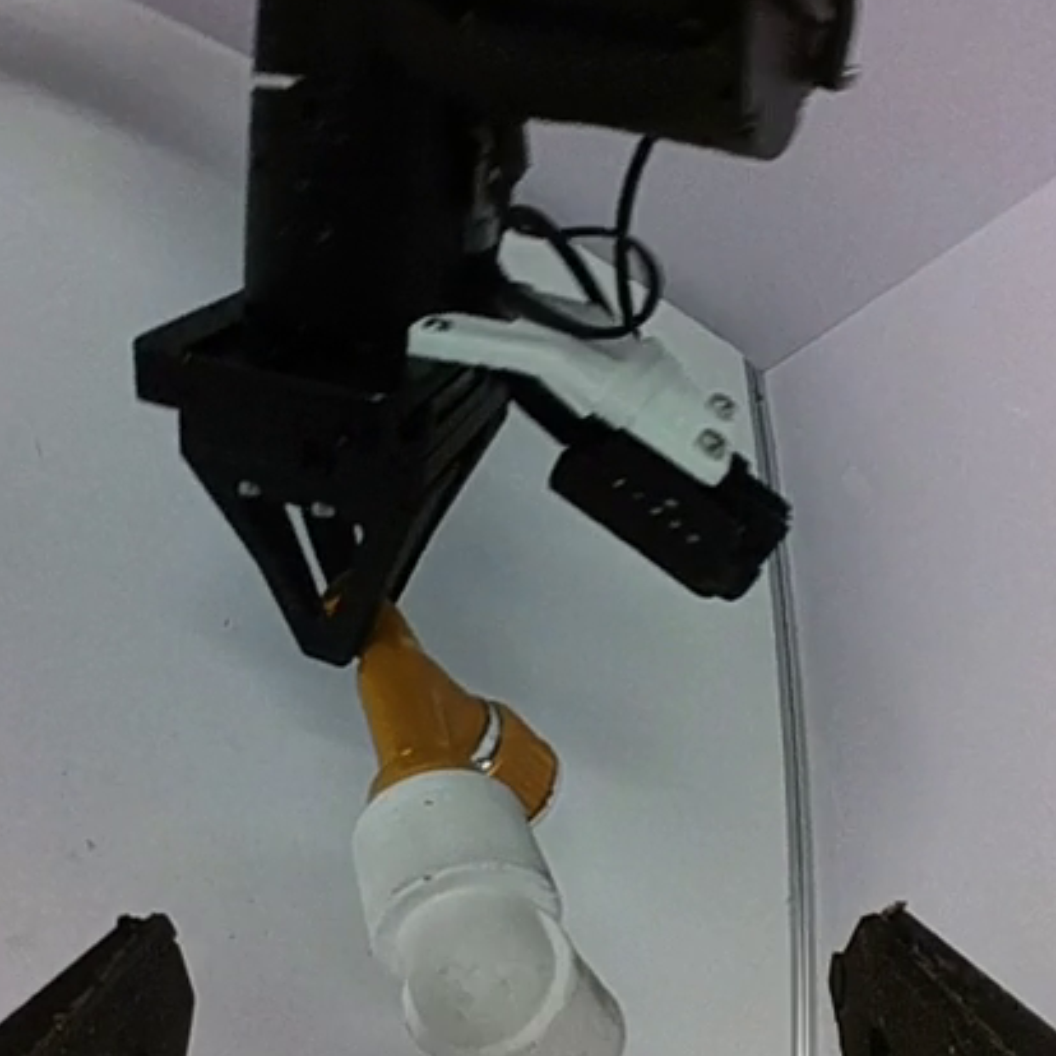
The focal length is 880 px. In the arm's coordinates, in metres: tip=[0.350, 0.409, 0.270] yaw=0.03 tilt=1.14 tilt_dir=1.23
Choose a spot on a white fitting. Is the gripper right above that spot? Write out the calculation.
White fitting: pixel (506, 1003)
Spot straight below the gripper: (82, 968)
Offset right in the picture ≈ 0.027 m
Offset up in the picture ≈ -0.004 m
Picture right, in the arm's axes = (cos(yaw), sin(yaw)) = (cos(0.03), sin(0.03)) = (1.000, 0.030)
Picture up, in the arm's axes = (-sin(yaw), cos(yaw)) = (-0.030, 1.000)
Move = offset right × picture right + offset up × picture up = 0.027 × (1.000, 0.030) + (-0.004) × (-0.030, 1.000) = (0.027, -0.003) m
New position = tip + move = (0.350, 0.409) + (0.027, -0.003) = (0.377, 0.406) m
Distance to move = √(0.027² + (-0.003)²) = 0.027 m
Lined up (within 0.02 m)? 0.027 ≥ 0.02, so no
